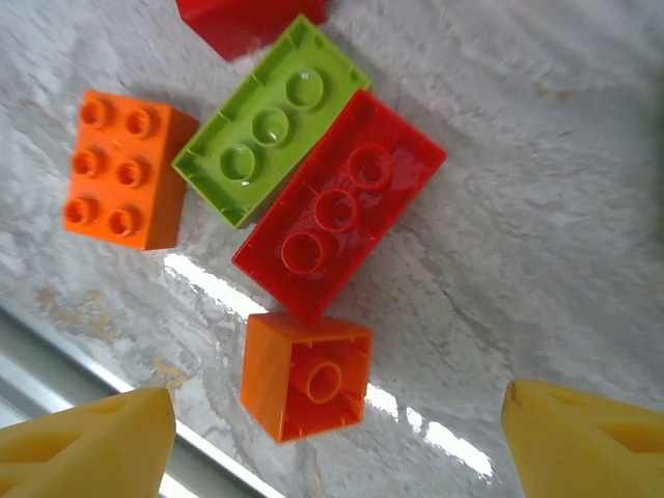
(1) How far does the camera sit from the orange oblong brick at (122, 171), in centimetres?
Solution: It's 13 cm away.
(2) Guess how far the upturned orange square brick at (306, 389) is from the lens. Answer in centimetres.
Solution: Roughly 12 cm from the viewpoint.
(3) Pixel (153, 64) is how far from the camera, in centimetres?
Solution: 15 cm from the camera.
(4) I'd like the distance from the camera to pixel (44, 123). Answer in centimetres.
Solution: Roughly 16 cm.
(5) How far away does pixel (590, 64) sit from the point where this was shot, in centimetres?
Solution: 12 cm, roughly.
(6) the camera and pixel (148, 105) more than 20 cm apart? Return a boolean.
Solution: false
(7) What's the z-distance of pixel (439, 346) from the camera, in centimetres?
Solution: Looks like 14 cm.
